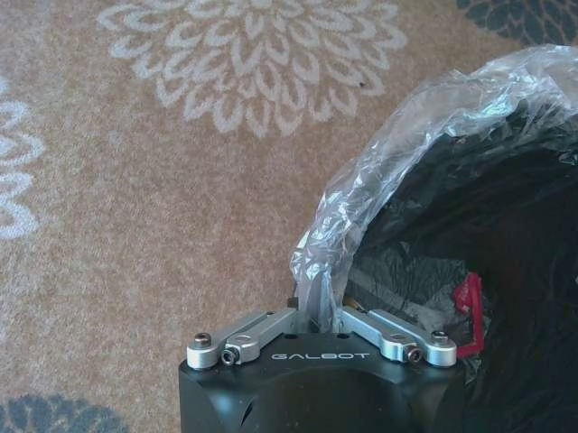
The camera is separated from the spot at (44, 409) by 15.5 in.
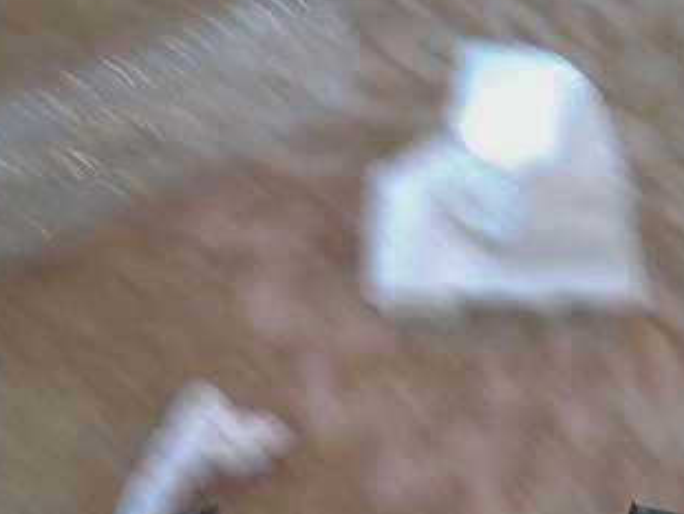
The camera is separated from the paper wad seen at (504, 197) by 14.6 in.
